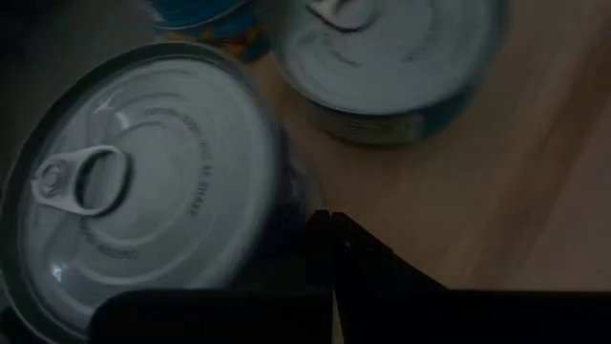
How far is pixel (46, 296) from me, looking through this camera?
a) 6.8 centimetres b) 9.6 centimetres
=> b
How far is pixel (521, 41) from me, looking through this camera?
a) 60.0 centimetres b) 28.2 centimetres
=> b
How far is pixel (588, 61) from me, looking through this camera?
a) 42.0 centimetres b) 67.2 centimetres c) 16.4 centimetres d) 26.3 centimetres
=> d
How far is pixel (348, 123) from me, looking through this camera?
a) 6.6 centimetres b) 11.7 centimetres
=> b
